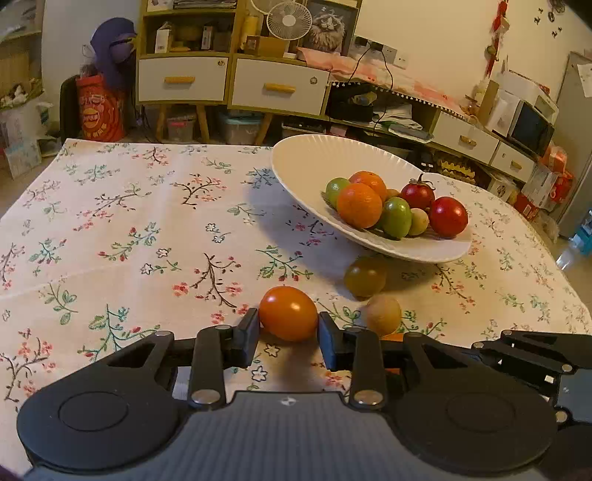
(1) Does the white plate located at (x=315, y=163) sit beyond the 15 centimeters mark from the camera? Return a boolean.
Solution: True
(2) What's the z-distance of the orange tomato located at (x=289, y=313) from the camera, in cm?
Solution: About 13.9 centimeters.
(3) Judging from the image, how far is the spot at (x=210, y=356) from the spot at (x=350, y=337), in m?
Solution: It comes to 0.055 meters.
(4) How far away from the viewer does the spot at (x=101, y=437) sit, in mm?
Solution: About 38 millimeters.
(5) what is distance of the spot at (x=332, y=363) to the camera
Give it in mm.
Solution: Close to 99 millimeters.
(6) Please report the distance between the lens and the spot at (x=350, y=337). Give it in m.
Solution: Somewhere near 0.104 meters.
